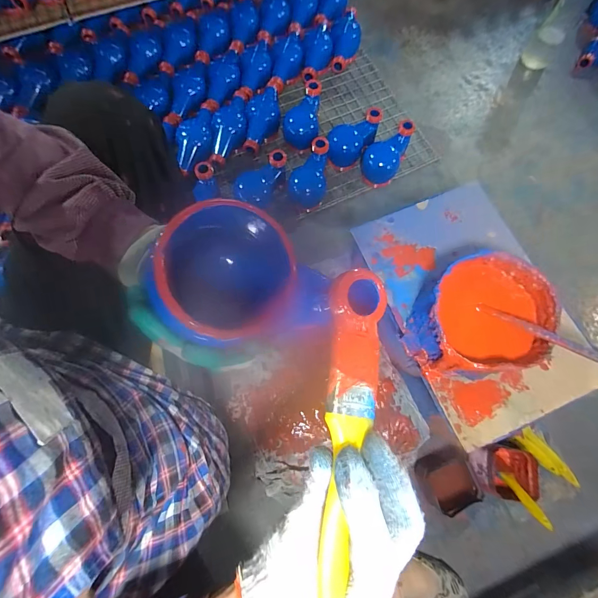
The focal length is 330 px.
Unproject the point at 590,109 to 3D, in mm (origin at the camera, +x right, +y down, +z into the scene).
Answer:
(823, -533, 919)

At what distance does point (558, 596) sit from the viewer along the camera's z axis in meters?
0.518

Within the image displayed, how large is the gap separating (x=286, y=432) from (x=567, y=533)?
570 mm

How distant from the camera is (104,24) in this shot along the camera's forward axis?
0.912 meters

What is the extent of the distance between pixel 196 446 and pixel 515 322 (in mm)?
442

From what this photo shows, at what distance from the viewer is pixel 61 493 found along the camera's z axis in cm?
19.7

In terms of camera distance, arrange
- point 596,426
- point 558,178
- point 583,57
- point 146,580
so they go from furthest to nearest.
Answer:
1. point 583,57
2. point 558,178
3. point 596,426
4. point 146,580

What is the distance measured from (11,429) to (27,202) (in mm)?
196

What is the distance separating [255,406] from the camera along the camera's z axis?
0.682 m

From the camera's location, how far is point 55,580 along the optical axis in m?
0.176

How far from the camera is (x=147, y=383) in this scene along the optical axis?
40.7 centimetres

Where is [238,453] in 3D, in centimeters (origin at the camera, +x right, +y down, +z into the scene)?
(-12.1, 31.1, 65.9)

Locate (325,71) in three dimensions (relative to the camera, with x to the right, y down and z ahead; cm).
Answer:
(7.6, -65.1, 94.4)

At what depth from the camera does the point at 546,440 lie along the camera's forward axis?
0.667m

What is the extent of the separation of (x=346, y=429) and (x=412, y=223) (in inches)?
17.58

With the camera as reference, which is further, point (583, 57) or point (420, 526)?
point (583, 57)

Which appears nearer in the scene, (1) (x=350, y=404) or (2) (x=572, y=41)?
(1) (x=350, y=404)

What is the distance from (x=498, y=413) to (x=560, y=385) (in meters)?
0.100

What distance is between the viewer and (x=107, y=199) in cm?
29.4

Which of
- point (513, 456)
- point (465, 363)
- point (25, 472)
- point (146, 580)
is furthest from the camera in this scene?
point (513, 456)

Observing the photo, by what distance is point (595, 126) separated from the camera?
90.1 centimetres

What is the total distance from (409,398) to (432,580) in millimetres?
307
